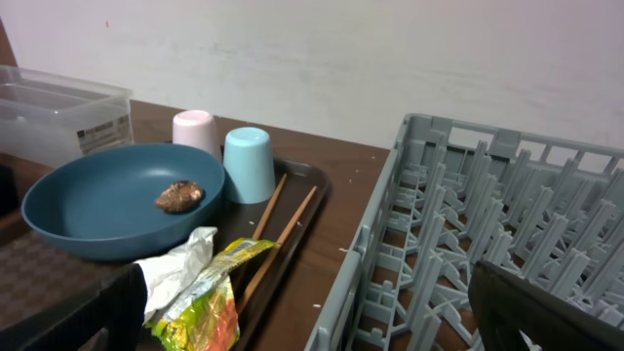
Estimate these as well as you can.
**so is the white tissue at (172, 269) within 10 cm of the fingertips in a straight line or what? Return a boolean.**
False

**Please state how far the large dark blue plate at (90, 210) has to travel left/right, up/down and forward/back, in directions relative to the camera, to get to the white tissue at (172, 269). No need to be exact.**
15 cm to the right / 4 cm down / 11 cm back.

